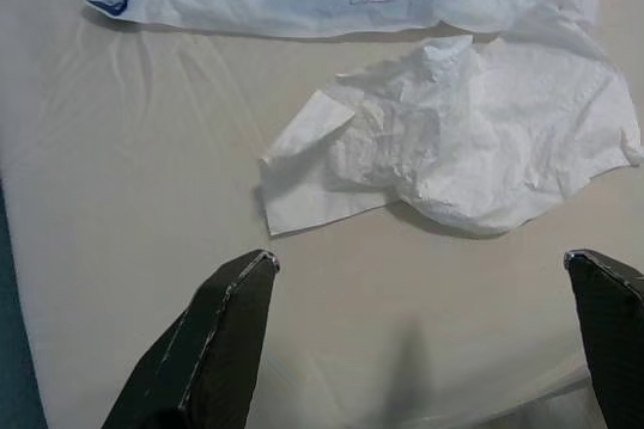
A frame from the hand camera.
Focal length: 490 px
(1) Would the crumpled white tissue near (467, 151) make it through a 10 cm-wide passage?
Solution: Yes.
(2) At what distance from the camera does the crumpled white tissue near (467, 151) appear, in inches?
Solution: 8.2 in.
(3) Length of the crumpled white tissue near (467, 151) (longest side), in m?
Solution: 0.150 m.
